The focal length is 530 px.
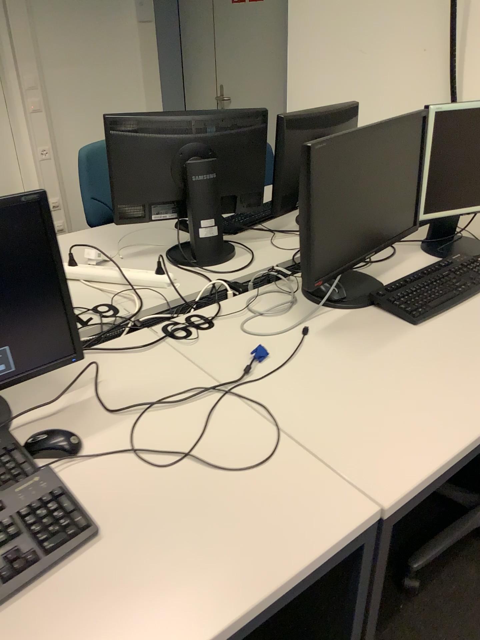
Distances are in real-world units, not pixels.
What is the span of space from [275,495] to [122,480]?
0.90 feet

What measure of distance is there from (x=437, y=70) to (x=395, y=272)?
43.2 inches

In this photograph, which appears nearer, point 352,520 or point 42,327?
point 352,520

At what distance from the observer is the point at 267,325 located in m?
1.43

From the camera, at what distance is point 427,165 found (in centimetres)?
165

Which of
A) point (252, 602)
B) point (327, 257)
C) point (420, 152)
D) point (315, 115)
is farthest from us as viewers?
point (315, 115)

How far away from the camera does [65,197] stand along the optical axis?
13.2 ft

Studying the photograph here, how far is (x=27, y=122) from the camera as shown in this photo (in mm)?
3748

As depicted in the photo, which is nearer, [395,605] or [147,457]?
[147,457]

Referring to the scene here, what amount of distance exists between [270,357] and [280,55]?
2.37 metres

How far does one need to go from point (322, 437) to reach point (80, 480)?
0.46 metres

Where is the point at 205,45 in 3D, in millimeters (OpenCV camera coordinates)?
(-237, -1869, 3703)

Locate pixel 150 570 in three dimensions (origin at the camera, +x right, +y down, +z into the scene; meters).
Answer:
(-0.13, 0.38, 0.79)

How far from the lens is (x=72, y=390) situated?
3.92 feet

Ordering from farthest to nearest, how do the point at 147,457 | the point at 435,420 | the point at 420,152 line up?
1. the point at 420,152
2. the point at 435,420
3. the point at 147,457

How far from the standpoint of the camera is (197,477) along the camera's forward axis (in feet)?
3.14

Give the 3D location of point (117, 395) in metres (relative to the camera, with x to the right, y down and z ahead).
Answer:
(-0.27, 0.18, 1.17)

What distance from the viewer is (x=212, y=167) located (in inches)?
68.2

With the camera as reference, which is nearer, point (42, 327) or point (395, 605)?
point (42, 327)

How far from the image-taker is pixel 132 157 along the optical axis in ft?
5.61

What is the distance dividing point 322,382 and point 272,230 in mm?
1028

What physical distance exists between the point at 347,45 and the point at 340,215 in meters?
1.56

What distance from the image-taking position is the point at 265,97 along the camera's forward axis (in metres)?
3.32
